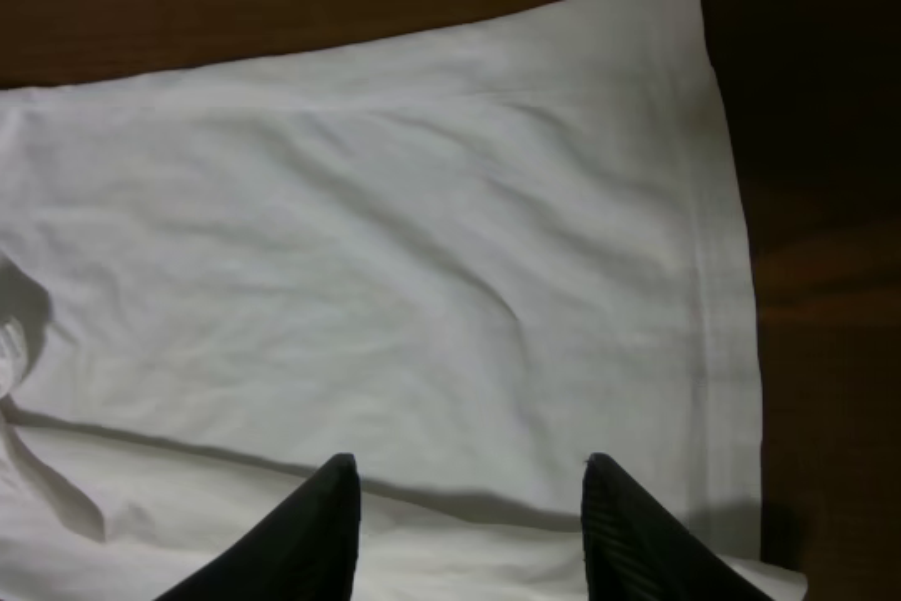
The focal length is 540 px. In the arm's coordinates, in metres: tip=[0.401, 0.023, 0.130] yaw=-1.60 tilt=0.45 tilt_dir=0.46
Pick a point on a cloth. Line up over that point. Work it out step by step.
Cloth: pixel (381, 249)
Going straight down, the gripper lands at: (544, 369)
Error right in the image ~ -0.074 m
Error up in the image ~ 0.052 m
Image right, in the arm's axes = (cos(yaw), sin(yaw)) = (cos(-1.60), sin(-1.60)) = (-0.029, -1.000)
Image up, in the arm's axes = (-sin(yaw), cos(yaw)) = (1.000, -0.029)
Move = error right * image right + error up * image up = -0.074 * (-0.029, -1.000) + 0.052 * (1.000, -0.029) = (0.054, 0.072) m
Goal = tip + move = (0.401, 0.023) + (0.054, 0.072) = (0.455, 0.095) m
Length of the move = sqrt(0.054**2 + 0.072**2) = 0.090 m
Lined up before the move (within 0.02 m)? 0.090 >= 0.02, so no
